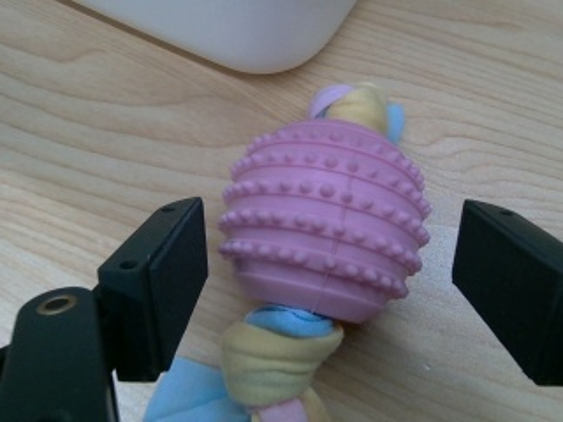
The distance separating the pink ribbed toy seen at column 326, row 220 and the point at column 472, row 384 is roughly 3.2 in.
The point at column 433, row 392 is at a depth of 4.7 in.
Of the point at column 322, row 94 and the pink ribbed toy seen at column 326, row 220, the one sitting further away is the point at column 322, row 94.
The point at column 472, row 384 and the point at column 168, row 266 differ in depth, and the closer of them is the point at column 168, row 266.
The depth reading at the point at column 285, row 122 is 6.0 in.
